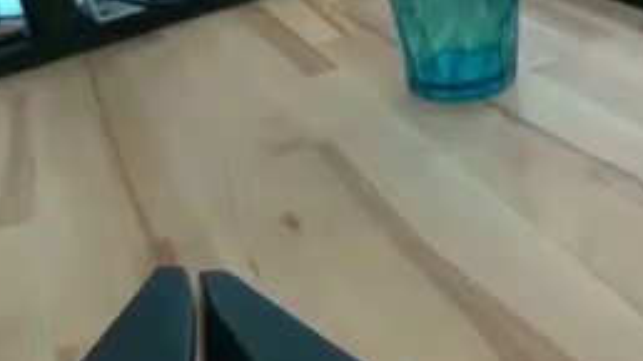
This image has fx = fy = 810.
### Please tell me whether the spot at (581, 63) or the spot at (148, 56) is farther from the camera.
the spot at (148, 56)

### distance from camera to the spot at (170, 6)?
729mm

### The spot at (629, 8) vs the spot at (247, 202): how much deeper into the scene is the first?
144mm

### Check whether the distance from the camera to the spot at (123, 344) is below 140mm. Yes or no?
yes

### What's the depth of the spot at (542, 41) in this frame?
563mm

